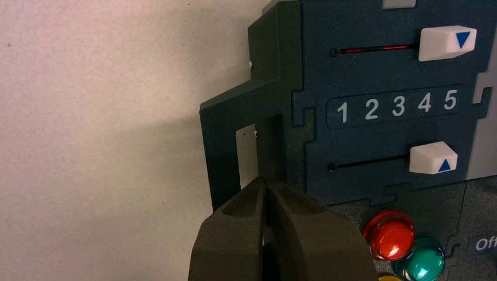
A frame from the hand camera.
### depth from camera for the top switch seen at (448, 41)
(in centimetres)
12.2

### will need to grip the top switch seen at (448, 41), how wide is it
(in centimetres)
1.6

